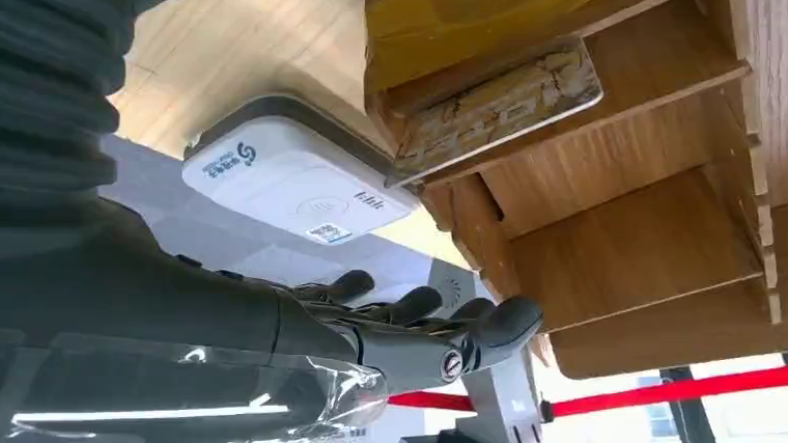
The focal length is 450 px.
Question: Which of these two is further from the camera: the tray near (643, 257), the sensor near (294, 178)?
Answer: sensor

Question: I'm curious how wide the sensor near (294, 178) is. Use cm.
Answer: 12.3

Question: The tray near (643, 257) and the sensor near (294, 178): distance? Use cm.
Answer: 17.6

